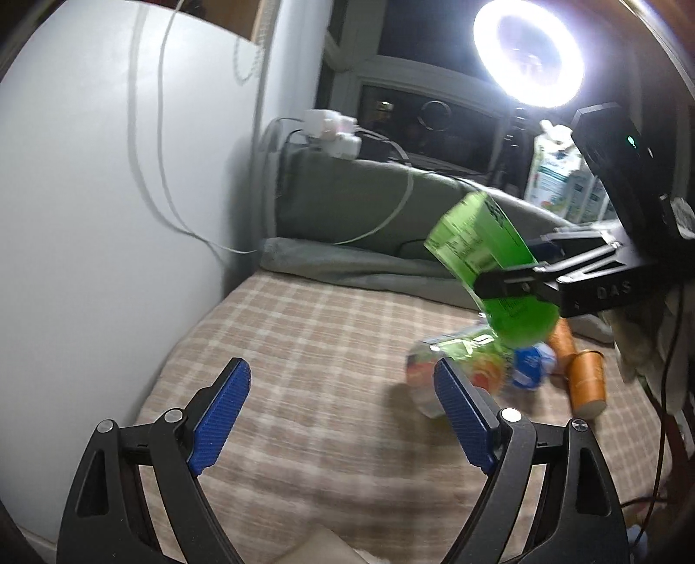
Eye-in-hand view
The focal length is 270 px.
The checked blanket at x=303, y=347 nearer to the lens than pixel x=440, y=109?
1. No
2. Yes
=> 2
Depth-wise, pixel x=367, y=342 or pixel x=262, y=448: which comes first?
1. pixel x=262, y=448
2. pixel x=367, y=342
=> 1
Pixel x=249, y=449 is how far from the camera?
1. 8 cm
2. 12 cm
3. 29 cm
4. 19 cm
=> 4
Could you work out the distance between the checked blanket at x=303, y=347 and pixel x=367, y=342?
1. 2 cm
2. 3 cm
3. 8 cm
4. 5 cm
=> 3
